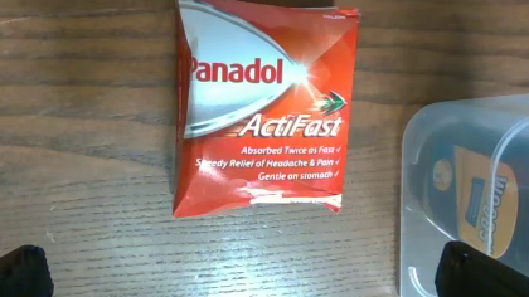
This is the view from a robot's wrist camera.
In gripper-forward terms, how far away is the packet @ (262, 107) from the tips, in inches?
2.6
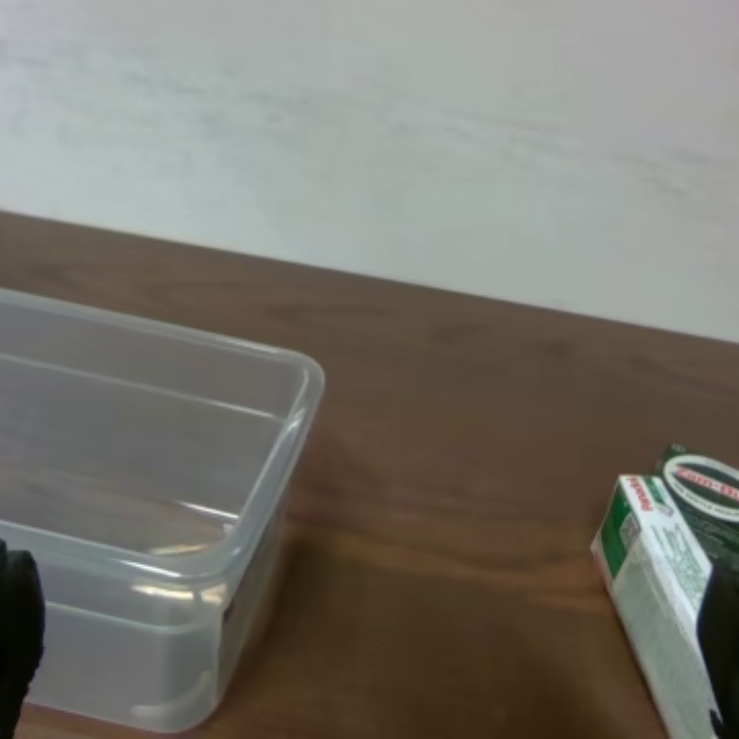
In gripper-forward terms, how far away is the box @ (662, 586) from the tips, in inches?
5.6
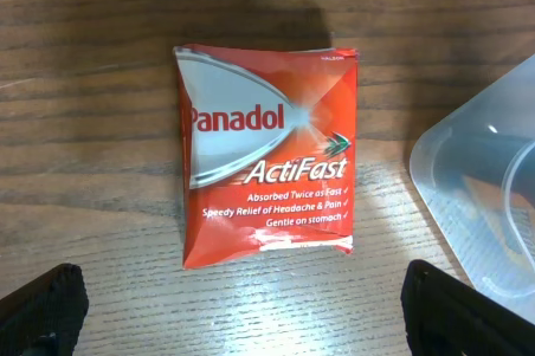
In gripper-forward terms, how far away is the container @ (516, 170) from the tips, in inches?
3.8
